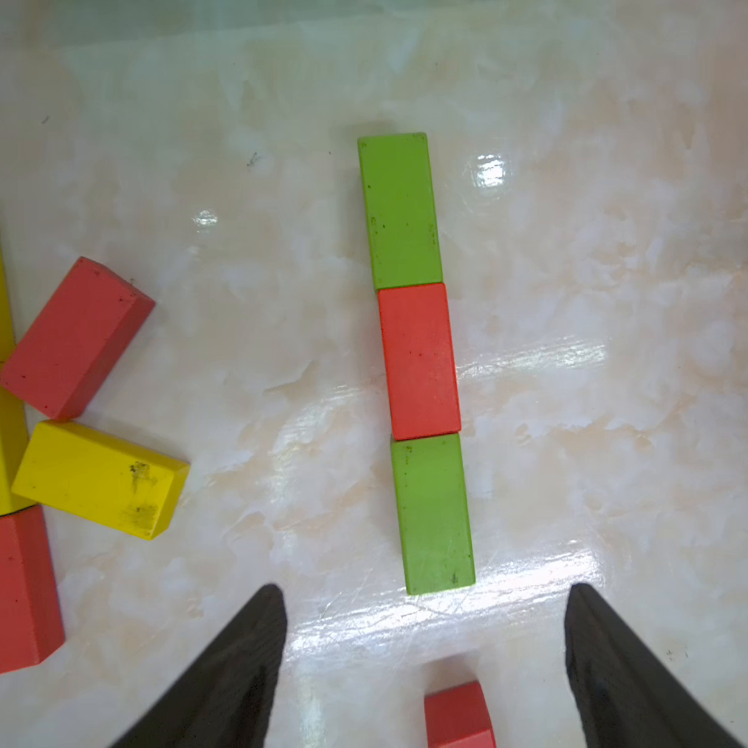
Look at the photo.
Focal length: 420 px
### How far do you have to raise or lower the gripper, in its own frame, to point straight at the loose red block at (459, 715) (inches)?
down 5

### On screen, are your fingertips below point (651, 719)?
No.

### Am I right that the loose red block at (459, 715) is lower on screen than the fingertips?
Yes.

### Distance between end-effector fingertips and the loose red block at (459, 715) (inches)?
5

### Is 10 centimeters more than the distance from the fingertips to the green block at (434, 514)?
Yes.

